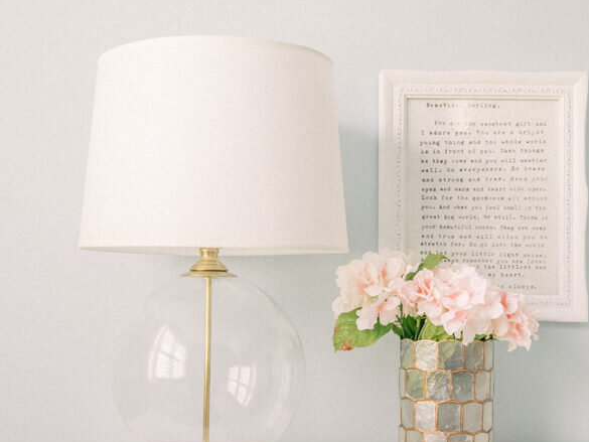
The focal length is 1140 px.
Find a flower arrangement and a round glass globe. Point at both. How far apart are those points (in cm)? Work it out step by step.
Flower arrangement: at (425, 303), depth ≈ 141.4 cm
Round glass globe: at (234, 374), depth ≈ 138.4 cm
Gap across the image ≈ 25.0 cm
Depth gap = 141.4 - 138.4 = 3.0 cm
Straight-line distance = sqrt(gap across the image^2 + depth gap^2) = sqrt(25.0^2 + 3.0^2) = 25.2 cm
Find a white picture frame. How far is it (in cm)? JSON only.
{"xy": [489, 178], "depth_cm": 160.9}
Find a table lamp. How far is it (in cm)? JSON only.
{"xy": [206, 203], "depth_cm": 127.8}
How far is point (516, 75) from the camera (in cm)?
160.2
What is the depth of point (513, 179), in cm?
161.0
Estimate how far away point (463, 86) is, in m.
1.600
